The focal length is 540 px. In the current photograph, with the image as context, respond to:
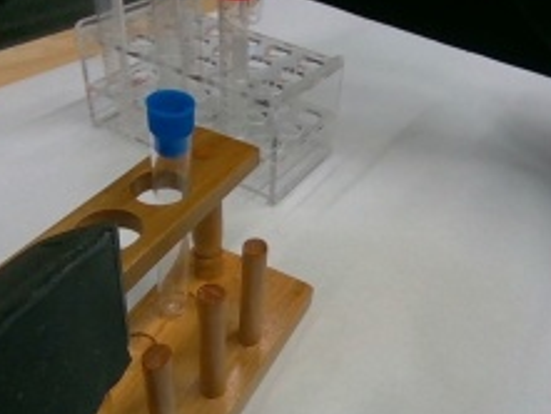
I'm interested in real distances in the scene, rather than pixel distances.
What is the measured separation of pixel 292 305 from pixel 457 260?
11.4 centimetres

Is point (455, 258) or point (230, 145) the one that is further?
point (455, 258)

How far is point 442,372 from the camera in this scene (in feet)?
0.82

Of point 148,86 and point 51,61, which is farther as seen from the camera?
point 51,61

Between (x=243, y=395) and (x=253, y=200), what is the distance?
148 mm

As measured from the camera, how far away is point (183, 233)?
20.3 cm

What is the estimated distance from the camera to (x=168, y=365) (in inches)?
6.59

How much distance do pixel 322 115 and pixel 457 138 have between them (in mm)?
125

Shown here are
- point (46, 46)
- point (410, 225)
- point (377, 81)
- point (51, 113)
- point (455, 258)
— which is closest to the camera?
point (455, 258)

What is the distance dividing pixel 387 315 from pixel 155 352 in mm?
145

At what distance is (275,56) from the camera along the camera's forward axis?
363mm

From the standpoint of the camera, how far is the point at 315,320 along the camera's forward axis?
0.27m

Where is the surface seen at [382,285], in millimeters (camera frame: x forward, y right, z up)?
(294, 60, -44)

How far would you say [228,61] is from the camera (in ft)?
1.04

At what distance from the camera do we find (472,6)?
0.92 metres

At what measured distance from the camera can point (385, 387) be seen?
0.798ft

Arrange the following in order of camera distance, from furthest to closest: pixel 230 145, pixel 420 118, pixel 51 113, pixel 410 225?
1. pixel 420 118
2. pixel 51 113
3. pixel 410 225
4. pixel 230 145

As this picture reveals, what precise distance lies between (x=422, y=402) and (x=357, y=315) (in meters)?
0.06

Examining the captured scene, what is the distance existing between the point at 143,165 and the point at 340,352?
0.413ft

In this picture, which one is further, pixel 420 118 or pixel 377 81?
pixel 377 81

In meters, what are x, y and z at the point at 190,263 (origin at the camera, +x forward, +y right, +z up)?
(0.279, -0.042, -0.029)

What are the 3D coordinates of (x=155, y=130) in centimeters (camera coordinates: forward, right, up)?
(19.0, -4.0, 2.6)

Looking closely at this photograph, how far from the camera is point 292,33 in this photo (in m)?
0.56
